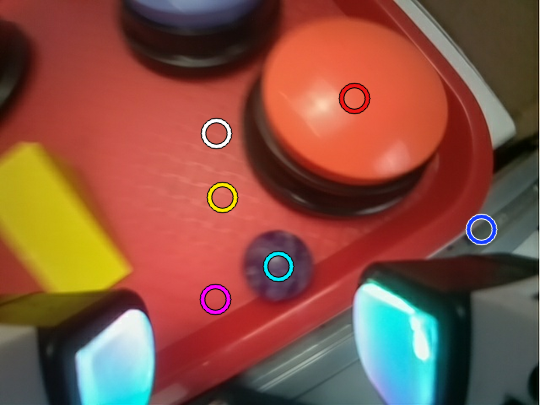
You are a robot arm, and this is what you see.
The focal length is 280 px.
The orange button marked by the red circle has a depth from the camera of 10.0 centimetres.
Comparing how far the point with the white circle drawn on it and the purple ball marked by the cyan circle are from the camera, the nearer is the purple ball marked by the cyan circle.
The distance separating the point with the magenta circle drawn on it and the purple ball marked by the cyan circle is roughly 3.5 centimetres.
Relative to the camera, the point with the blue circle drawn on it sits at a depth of 12.2 centimetres.
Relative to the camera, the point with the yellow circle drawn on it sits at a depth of 12.6 centimetres.
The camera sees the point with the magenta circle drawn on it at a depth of 11.5 centimetres.
